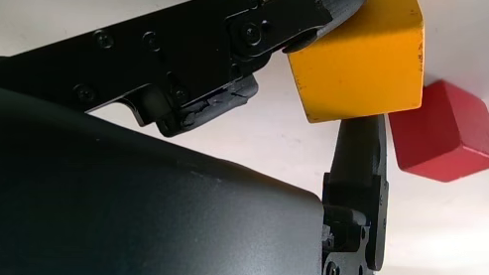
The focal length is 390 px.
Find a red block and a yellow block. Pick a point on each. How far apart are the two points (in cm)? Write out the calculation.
Red block: pixel (444, 139), depth ≈ 22.4 cm
Yellow block: pixel (356, 59), depth ≈ 13.6 cm
Offset in the image plane ≈ 7.5 cm
Depth offset = 22.4 - 13.6 = 8.8 cm
Straight-line distance = √(offset in the image plane² + depth offset²) = √(7.5² + 8.8²) = 11.6 cm
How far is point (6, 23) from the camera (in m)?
0.190
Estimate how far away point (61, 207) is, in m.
0.050
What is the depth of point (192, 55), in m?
0.089
